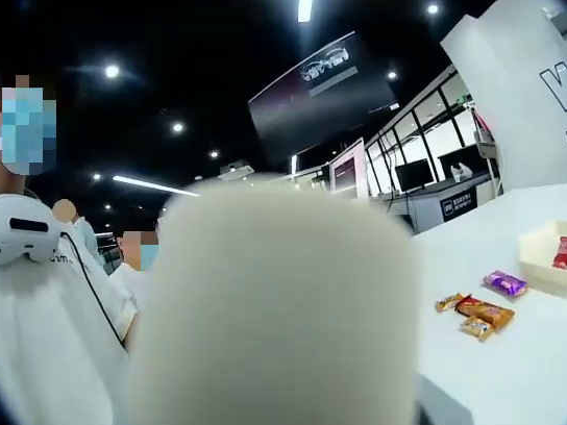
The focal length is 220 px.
(1) How far back from the lens is the surface at (x=398, y=136) in m? Roughly is fine.
Solution: About 4.2 metres from the camera.
(2) Say which is nearer to the lens: the dark hanging screen seen at (x=322, y=88) or the surface at (x=189, y=131).
Solution: I'd say the dark hanging screen seen at (x=322, y=88).
(3) Given 3.2 metres, is the surface at (x=454, y=180) nearer the camera than that?
Solution: yes
